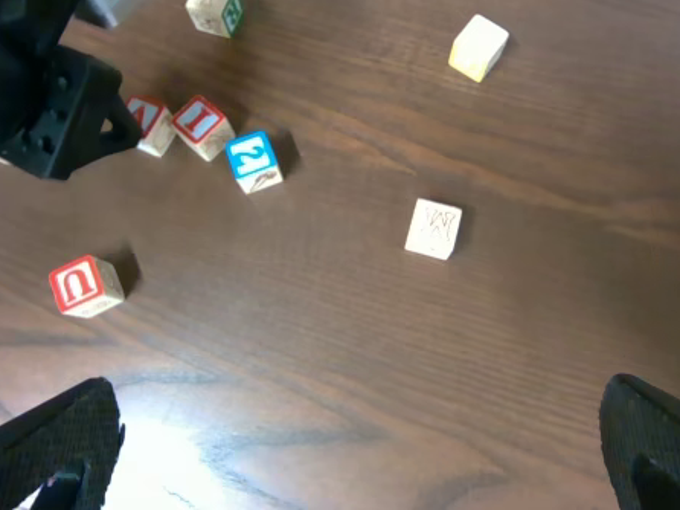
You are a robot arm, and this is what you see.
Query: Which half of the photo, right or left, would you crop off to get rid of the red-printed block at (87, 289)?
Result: Left.
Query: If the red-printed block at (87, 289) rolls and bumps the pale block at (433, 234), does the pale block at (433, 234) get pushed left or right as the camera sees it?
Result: Right.
